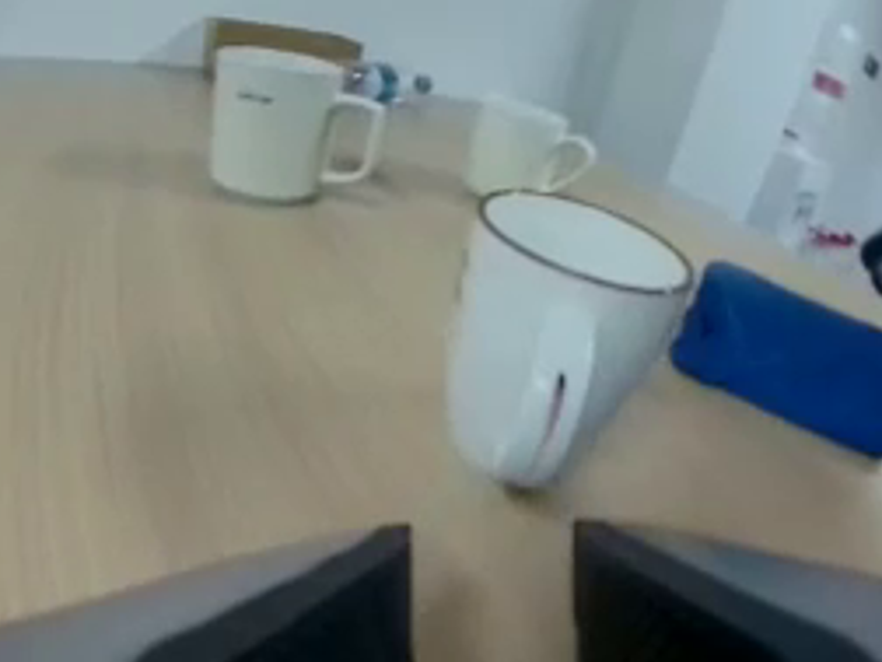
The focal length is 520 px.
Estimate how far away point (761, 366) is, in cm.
27.5
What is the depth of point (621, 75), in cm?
123.8
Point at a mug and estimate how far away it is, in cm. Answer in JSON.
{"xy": [554, 338], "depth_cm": 15.3}
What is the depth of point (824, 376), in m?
0.264
